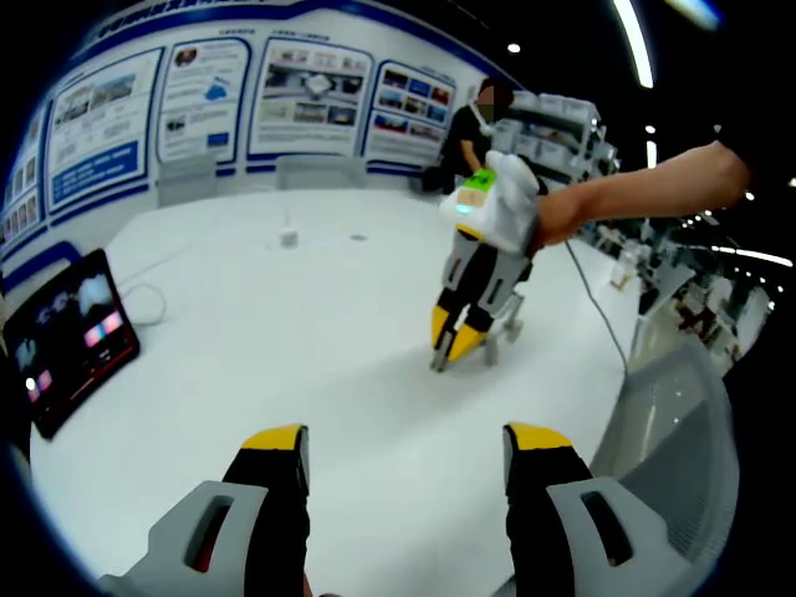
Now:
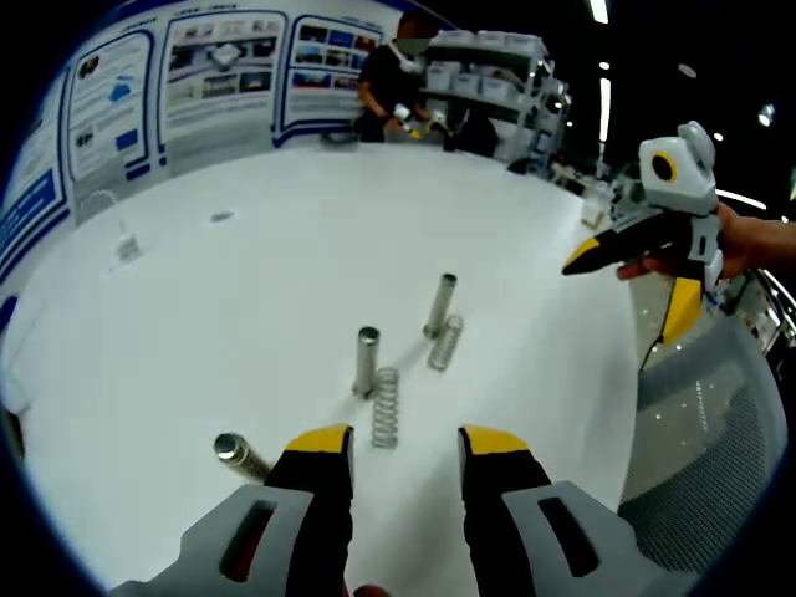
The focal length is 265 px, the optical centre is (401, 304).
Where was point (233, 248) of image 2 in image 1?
[381, 261]
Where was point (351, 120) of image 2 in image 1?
[422, 167]
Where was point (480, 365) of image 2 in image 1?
[531, 343]
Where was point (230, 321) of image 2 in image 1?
[400, 301]
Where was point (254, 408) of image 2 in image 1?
[427, 340]
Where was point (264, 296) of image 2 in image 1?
[416, 293]
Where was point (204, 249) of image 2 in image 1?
[358, 257]
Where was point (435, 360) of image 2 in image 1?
[511, 336]
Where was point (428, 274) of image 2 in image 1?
hidden
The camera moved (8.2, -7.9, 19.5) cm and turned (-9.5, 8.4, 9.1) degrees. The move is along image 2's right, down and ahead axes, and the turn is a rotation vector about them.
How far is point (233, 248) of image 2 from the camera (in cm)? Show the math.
In image 1: (381, 261)
Lens distortion: too large to triangulate
Depth ≈ 27.6 cm
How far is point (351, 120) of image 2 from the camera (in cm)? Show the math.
In image 1: (422, 167)
Lens distortion: too large to triangulate
Depth ≈ 205.0 cm
